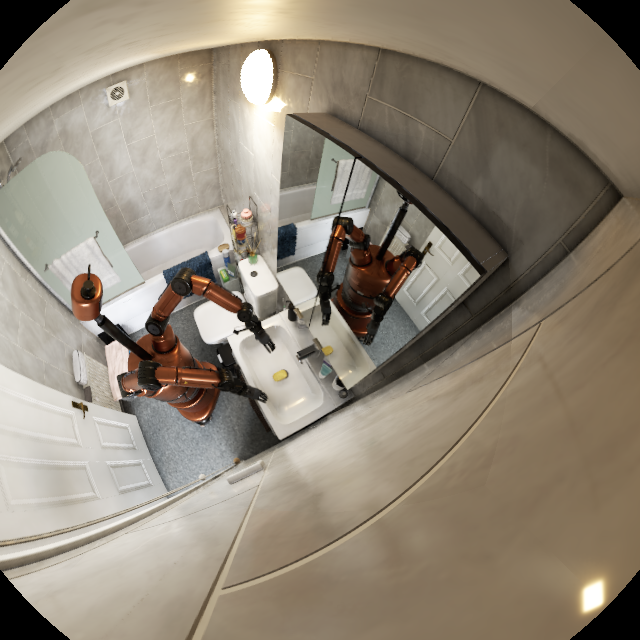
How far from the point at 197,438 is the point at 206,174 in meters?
2.391

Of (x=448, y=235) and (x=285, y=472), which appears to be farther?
(x=448, y=235)

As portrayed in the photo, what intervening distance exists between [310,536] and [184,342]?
95.13 inches

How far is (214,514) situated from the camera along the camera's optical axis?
0.184 metres

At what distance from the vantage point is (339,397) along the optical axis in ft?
4.033

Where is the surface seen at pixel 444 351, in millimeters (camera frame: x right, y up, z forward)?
(320, -81, 569)

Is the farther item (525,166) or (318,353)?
(318,353)

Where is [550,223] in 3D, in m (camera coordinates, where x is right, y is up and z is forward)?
(0.360, 0.151, 0.239)

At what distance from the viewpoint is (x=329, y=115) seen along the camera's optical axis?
1.697 feet

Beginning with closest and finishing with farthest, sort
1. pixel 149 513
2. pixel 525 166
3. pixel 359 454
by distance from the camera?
pixel 359 454
pixel 525 166
pixel 149 513

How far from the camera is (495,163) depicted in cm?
27.4

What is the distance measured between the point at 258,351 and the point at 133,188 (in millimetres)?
1858

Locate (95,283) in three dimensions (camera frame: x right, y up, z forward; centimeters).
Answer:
(-75.2, 12.2, 56.8)

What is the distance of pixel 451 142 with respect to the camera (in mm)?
320

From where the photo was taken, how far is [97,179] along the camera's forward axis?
3.840 feet

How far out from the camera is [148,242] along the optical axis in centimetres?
198.3

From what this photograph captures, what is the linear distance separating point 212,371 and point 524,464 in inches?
37.01

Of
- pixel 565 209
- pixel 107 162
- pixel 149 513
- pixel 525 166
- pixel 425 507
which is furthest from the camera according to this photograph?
pixel 107 162

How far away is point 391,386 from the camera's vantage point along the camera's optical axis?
702mm

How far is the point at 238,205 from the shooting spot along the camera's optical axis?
5.774 feet

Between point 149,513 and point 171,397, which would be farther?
point 171,397

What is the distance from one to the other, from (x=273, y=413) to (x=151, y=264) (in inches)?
86.11

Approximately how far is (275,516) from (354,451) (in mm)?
98
